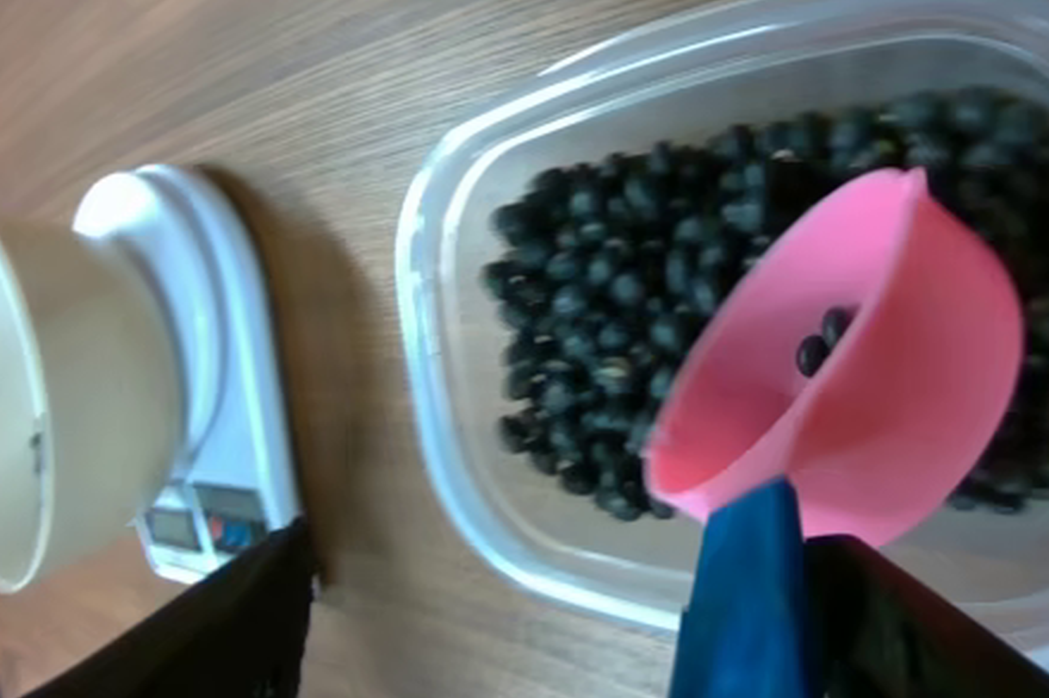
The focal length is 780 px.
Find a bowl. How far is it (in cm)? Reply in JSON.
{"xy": [46, 387], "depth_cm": 28.2}
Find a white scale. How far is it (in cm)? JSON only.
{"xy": [153, 208], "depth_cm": 35.2}
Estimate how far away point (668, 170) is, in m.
0.189
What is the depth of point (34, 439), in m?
0.400
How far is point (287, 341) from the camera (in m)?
0.363
